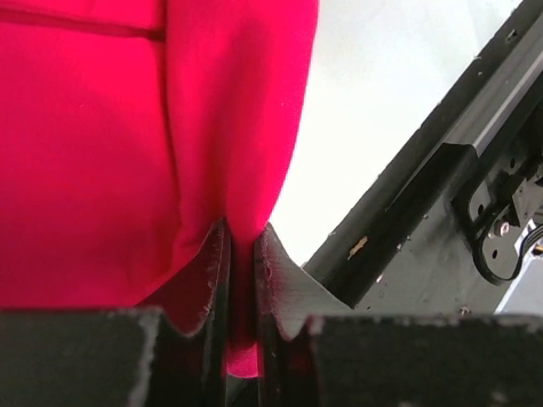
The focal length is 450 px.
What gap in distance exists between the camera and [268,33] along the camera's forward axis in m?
0.13

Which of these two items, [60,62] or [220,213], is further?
[220,213]

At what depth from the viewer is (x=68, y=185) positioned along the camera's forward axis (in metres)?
0.13

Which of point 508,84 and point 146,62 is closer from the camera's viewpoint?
point 146,62

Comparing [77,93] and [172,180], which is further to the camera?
[172,180]

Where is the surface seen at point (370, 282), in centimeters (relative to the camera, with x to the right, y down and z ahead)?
(5.0, 4.0, 23.2)

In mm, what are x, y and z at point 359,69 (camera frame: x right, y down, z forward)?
(39, -59, 196)

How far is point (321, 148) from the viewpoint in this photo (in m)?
0.19

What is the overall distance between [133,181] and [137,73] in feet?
0.11

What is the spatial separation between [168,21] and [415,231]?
0.17 metres

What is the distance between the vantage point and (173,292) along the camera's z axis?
0.289 ft

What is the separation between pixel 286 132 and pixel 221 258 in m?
0.05

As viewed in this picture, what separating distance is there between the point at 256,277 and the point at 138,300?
69mm

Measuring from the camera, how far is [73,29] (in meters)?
0.12

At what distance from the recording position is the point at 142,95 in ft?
0.44

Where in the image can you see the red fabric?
(245, 280)

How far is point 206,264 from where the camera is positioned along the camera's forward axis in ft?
0.34

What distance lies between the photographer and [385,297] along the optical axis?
23.9 cm
